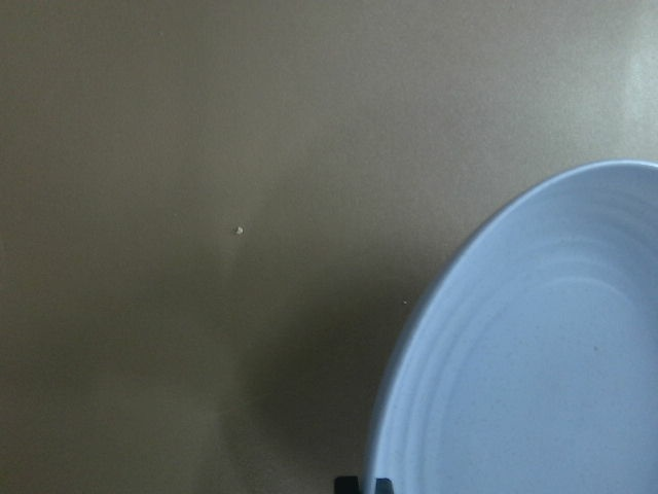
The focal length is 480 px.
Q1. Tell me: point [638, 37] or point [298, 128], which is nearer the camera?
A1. point [298, 128]

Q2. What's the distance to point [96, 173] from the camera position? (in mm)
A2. 165 mm

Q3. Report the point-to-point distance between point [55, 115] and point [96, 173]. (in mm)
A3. 22 mm

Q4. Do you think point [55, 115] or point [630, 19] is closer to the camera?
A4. point [55, 115]

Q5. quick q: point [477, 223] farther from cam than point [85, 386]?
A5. yes

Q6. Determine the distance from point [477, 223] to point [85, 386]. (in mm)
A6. 179 mm

